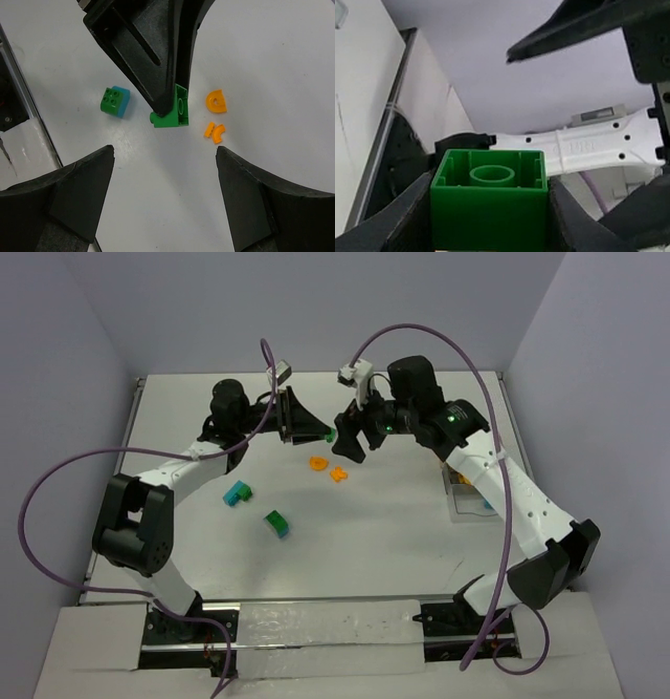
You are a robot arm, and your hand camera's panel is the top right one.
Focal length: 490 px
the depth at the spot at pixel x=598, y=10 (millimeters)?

164mm

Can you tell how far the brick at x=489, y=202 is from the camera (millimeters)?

128mm

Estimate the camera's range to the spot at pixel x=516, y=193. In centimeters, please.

12.7cm

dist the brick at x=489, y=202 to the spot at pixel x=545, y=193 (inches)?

0.6in

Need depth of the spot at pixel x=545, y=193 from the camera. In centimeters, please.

12.7cm

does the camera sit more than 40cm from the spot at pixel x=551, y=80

yes

